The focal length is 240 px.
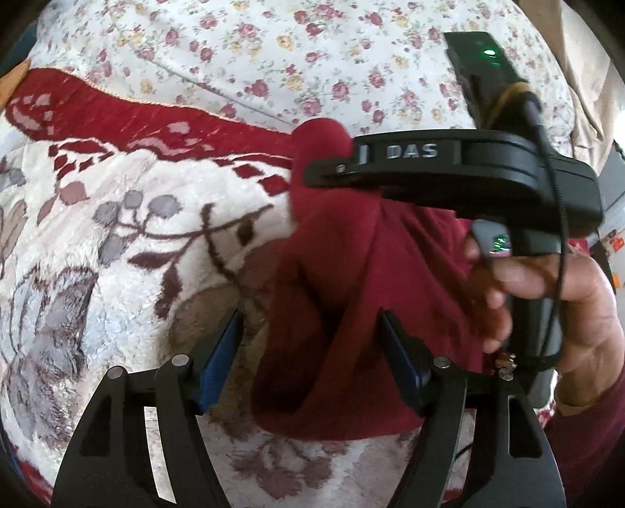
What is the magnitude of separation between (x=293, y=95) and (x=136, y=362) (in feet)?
1.081

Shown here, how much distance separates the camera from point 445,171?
0.073 metres

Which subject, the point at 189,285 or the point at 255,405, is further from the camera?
the point at 189,285

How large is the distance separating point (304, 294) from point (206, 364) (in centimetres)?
6.1

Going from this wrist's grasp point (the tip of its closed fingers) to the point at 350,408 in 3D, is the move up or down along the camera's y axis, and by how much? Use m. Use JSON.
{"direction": "down", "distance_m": 0.039}

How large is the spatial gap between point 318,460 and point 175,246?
6.30 inches

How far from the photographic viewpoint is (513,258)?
3.40 inches

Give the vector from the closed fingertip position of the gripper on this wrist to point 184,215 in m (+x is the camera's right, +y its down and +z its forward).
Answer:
(-0.091, -0.064, 0.026)

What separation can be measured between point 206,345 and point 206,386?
19mm

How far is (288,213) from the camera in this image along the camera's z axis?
19.3 cm

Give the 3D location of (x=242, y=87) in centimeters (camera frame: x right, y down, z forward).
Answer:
(-8.8, -22.3, 25.3)

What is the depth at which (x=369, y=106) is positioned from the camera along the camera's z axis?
288 mm

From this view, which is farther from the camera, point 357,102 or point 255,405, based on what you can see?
point 357,102

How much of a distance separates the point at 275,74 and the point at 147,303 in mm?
301

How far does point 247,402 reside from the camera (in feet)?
0.353

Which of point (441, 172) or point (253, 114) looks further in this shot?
point (253, 114)

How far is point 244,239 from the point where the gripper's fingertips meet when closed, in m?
0.072

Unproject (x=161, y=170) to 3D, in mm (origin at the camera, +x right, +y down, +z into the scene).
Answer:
(-131, -76, 174)

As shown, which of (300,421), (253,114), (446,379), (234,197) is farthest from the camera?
(253,114)

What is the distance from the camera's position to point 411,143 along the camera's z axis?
0.080m

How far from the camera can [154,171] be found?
16.9 cm

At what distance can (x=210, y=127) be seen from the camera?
0.809 feet

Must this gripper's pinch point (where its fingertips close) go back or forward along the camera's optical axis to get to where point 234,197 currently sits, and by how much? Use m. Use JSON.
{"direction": "forward", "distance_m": 0.053}

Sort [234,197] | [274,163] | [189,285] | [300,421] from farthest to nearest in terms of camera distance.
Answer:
[274,163] → [234,197] → [189,285] → [300,421]

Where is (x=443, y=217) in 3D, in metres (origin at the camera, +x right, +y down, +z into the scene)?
(0.135, -0.039, 0.214)

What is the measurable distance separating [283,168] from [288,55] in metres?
0.176

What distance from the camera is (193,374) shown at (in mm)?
66
